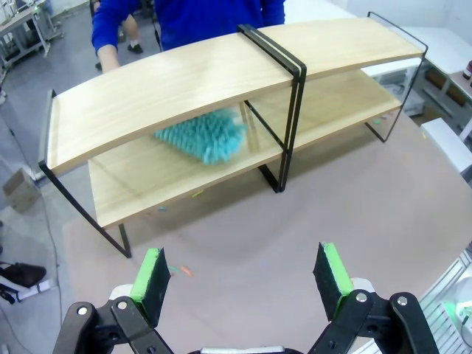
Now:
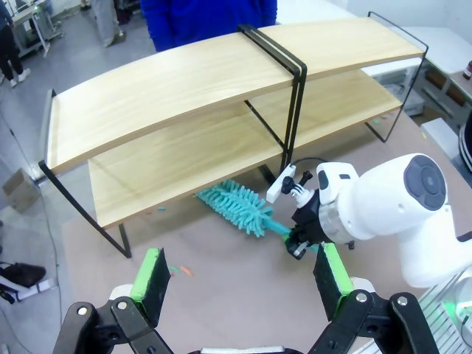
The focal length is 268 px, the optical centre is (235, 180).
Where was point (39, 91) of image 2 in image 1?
[39, 91]
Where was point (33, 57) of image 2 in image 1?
[33, 57]
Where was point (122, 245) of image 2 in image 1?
[122, 245]
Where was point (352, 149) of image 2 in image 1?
[352, 149]
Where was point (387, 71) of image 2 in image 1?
[387, 71]
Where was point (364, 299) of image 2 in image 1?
on the gripper
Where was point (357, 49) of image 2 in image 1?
[356, 49]
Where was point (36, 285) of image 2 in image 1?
[36, 285]
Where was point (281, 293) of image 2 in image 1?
[281, 293]
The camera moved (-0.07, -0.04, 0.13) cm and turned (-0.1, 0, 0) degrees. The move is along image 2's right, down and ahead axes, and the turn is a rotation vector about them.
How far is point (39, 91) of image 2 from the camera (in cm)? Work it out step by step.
Same point in image 1: (39, 91)
Lens distortion: too large to triangulate
Depth by eye ≈ 232.2 cm
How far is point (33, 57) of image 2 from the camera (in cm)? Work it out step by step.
Same point in image 1: (33, 57)
Lens distortion: too large to triangulate
Depth by eye ≈ 291.1 cm
